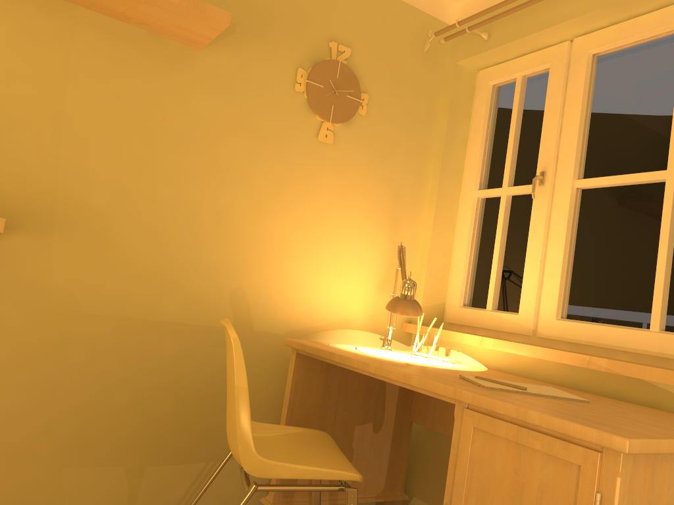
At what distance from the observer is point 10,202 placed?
6.08ft

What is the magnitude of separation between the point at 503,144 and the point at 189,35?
4.70 feet

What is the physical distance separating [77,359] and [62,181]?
0.60 m

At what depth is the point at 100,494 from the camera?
6.59ft

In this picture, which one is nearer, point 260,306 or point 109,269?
point 109,269

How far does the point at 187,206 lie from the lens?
7.08 ft

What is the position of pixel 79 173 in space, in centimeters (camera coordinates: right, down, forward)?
(-87, -27, 196)

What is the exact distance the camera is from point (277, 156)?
7.72 feet

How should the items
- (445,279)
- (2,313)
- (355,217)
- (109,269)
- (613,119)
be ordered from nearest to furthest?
(2,313)
(109,269)
(613,119)
(355,217)
(445,279)

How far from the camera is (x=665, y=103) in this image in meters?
2.04

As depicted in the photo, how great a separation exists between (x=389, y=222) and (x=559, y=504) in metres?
1.62

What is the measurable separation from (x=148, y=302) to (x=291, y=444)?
0.72 m

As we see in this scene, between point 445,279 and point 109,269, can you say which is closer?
point 109,269

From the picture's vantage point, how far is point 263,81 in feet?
7.61

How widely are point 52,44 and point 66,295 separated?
32.6 inches

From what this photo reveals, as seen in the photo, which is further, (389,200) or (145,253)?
(389,200)

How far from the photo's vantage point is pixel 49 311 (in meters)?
1.92

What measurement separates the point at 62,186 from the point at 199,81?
0.63 m

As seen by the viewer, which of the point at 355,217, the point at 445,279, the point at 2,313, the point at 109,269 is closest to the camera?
the point at 2,313

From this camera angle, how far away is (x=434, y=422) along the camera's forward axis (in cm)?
239

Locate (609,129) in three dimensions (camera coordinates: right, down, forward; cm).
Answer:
(103, -46, 221)

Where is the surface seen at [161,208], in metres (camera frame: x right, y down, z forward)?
(-0.63, -0.16, 2.11)

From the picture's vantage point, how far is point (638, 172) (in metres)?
2.08
